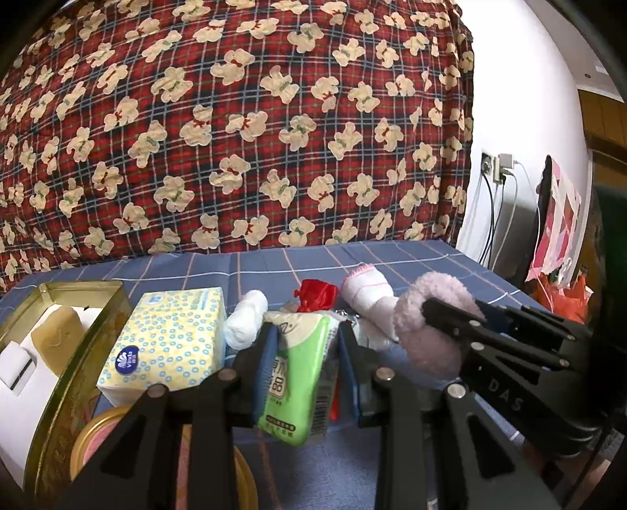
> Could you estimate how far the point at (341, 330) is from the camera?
11.0 centimetres
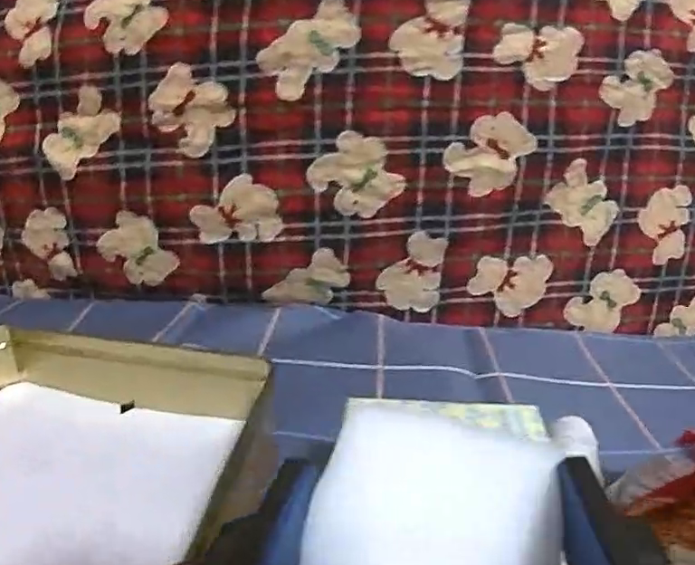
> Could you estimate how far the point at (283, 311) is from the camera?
46.9 centimetres
